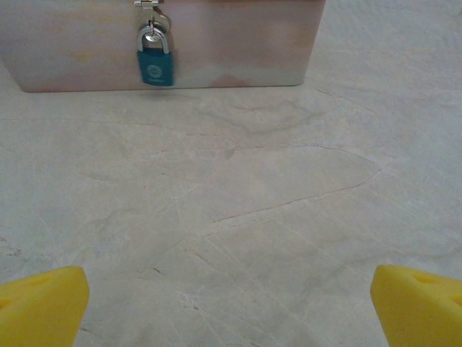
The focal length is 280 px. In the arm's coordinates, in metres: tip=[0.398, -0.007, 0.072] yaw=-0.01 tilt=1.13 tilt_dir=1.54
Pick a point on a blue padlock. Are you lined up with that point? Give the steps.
Blue padlock: at (156, 65)
Going straight down, the gripper lands at: (224, 319)
Offset right in the image ≈ -0.050 m
Offset up in the image ≈ 0.157 m
Image right, in the arm's axes = (cos(yaw), sin(yaw)) = (cos(-0.01), sin(-0.01)) = (1.000, -0.010)
Image up, in the arm's axes = (-sin(yaw), cos(yaw)) = (0.010, 1.000)
Move = offset right * image right + offset up * image up = -0.050 * (1.000, -0.010) + 0.157 * (0.010, 1.000) = (-0.048, 0.158) m
New position = tip + move = (0.398, -0.007) + (-0.048, 0.158) = (0.350, 0.151) m
Length of the move = sqrt((-0.048)^2 + 0.158^2) = 0.165 m
Lined up (within 0.02 m)? 0.165 >= 0.02, so no
